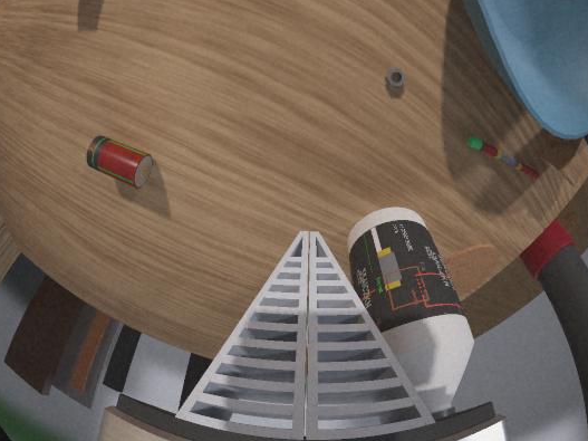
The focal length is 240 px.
The distance separating the pencil at pixel <501, 156> from the fingertips is 0.154 m.
The battery lies to the gripper's left.
Relative to the fingertips, the closer of the bottle and the nut is the bottle.
In the pointing direction, the distance still to close between the jaws and point <172, 141> is 0.055 m.
